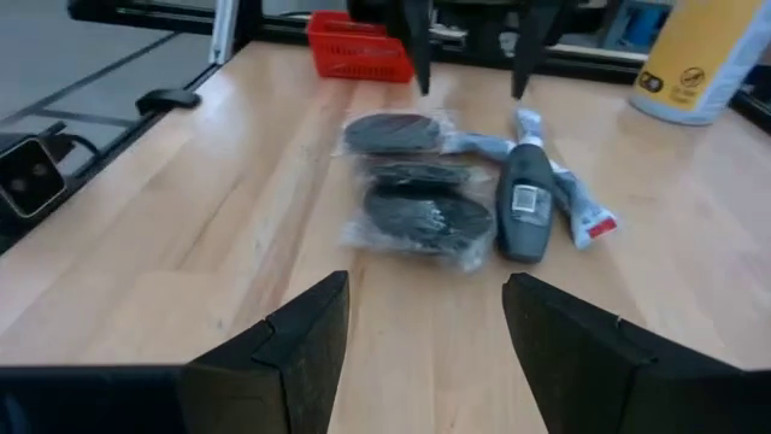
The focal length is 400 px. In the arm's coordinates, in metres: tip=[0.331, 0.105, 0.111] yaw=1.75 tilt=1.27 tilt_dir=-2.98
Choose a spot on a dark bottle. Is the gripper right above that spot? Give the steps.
Dark bottle: at (525, 207)
Where the gripper would land: below the picture
Offset right in the picture ~ 0.097 m
Offset up in the picture ~ 0.162 m
Picture right, in the arm's axes = (cos(yaw), sin(yaw)) = (cos(1.75), sin(1.75)) = (-0.178, 0.984)
Picture up, in the arm's axes = (-sin(yaw), cos(yaw)) = (-0.984, -0.178)
Move = offset right * picture right + offset up * picture up = 0.097 * (-0.178, 0.984) + 0.162 * (-0.984, -0.178) = (-0.177, 0.067) m
Target = tip + move = (0.331, 0.105) + (-0.177, 0.067) = (0.154, 0.172) m
Length of the move = sqrt((-0.177)**2 + 0.067**2) = 0.189 m
Lined up (within 0.02 m)? 0.189 >= 0.02, so no
